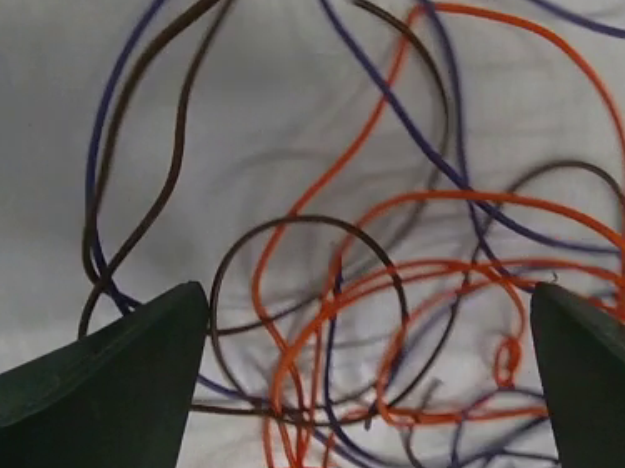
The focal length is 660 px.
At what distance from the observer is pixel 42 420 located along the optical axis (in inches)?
3.23

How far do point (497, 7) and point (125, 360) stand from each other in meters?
0.113

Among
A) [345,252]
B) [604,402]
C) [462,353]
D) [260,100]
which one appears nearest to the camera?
[604,402]

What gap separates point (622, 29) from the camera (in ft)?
0.525

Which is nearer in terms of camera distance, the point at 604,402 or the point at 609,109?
the point at 604,402

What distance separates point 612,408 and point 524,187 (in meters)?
0.088

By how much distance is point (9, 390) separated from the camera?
91mm

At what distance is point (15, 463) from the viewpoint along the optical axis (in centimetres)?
7.7

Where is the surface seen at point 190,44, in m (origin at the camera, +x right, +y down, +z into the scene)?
(-0.026, -0.041, 0.142)

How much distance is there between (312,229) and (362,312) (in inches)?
1.19

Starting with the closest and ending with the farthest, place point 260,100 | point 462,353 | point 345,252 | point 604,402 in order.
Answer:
point 604,402 → point 260,100 → point 345,252 → point 462,353

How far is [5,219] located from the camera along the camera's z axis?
150 mm

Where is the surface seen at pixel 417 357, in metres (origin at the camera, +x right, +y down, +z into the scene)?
(0.031, 0.036, 0.192)

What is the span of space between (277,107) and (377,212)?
0.125ft

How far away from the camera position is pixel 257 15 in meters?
0.142

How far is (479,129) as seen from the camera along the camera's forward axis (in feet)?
0.538

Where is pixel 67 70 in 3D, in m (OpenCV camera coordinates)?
(-0.050, -0.034, 0.139)

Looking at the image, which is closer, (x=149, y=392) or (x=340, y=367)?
(x=149, y=392)

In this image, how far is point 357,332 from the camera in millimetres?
183

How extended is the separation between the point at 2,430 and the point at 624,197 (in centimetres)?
16.8

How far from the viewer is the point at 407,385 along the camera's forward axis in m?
0.196

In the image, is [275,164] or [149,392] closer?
[149,392]
